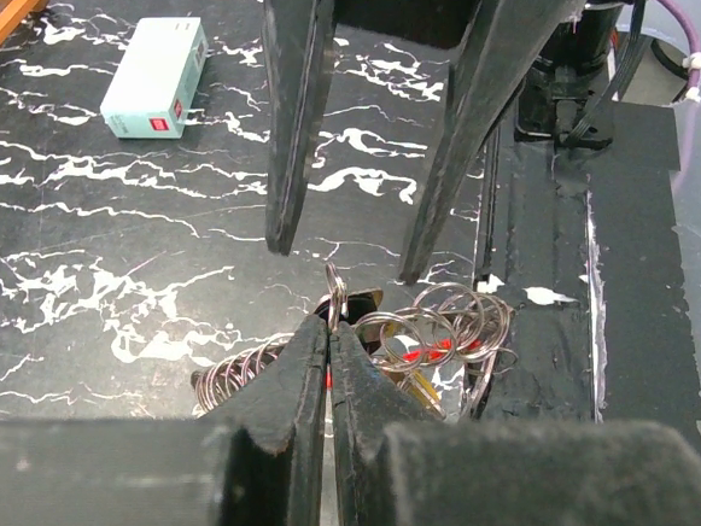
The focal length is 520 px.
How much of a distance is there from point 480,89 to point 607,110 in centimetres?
34.0

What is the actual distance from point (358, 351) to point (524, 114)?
34.5 centimetres

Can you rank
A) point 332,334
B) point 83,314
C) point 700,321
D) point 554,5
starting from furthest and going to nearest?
point 83,314
point 700,321
point 332,334
point 554,5

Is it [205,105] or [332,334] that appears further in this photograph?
[205,105]

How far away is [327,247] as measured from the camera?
35.3 centimetres

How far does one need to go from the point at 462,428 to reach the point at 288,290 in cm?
30.7

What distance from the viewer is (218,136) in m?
0.412

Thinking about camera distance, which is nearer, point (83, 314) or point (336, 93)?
point (83, 314)

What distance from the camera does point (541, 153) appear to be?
0.389m

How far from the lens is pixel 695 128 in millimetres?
392

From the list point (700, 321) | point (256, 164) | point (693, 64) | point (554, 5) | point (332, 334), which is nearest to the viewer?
point (554, 5)

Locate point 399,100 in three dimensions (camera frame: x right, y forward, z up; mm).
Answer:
(40, 423, 131)

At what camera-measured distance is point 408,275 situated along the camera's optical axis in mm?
131

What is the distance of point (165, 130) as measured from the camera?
0.406 meters

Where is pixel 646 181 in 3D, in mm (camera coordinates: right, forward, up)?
(206, 367, 57)

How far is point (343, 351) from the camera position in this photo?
0.373 ft

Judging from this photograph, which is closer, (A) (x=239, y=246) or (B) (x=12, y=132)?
(A) (x=239, y=246)

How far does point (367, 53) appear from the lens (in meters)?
0.456

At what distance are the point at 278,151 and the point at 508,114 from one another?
0.336 metres

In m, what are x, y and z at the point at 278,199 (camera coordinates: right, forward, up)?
(-0.017, 0.124, 0.015)

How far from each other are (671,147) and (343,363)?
1.238ft

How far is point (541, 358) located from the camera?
307 mm

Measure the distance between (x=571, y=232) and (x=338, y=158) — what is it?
0.565ft
